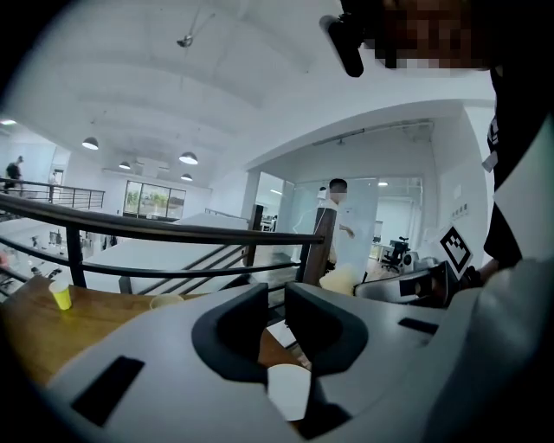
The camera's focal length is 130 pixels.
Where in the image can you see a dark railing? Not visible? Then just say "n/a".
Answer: <174, 233>
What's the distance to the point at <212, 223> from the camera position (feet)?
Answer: 6.8
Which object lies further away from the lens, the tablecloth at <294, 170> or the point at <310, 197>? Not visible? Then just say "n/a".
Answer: n/a
